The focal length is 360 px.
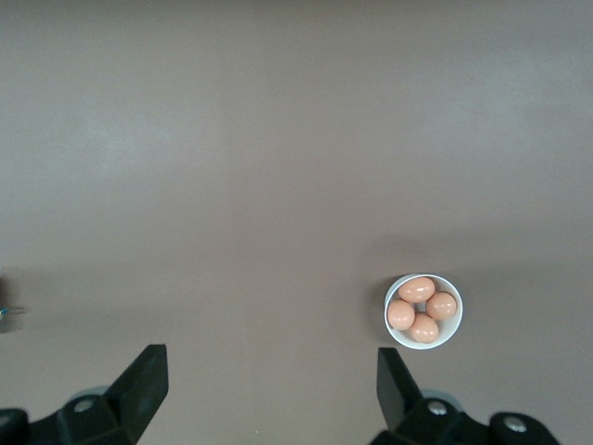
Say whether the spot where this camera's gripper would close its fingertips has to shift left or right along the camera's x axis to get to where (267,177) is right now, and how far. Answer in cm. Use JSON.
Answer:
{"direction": "left", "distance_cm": 3.7}

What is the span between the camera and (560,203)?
0.558 meters

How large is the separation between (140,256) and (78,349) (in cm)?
19.3

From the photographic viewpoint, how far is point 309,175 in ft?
1.798

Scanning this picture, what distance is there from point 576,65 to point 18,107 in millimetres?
831

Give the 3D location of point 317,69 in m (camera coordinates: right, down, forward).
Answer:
(0.027, -0.228, 0.526)

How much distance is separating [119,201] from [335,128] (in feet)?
1.148

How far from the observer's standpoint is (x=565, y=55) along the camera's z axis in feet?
1.727

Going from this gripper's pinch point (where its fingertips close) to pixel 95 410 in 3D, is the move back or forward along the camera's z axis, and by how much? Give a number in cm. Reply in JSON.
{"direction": "back", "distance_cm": 5.9}

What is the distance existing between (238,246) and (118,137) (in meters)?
0.243

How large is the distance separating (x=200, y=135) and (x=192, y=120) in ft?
0.081

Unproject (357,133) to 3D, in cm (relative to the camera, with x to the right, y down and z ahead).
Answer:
(8.8, -13.5, 54.0)

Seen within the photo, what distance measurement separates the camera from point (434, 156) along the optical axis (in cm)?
54.5

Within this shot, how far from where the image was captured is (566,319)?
23.04 inches

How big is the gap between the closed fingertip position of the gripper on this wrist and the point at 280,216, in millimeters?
399

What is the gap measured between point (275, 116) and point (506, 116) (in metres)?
0.349

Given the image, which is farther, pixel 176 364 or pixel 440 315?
pixel 176 364

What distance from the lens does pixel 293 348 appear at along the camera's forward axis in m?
0.587

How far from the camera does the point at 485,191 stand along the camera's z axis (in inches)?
21.81

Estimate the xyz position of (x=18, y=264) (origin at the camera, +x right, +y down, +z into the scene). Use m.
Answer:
(-0.442, 0.064, 0.560)

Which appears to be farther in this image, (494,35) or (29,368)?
(29,368)

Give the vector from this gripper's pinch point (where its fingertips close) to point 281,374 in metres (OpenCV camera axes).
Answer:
(-0.018, 0.189, 0.429)

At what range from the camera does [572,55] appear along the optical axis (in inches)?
20.73

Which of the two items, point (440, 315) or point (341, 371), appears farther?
point (341, 371)

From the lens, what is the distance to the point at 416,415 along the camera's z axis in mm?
102
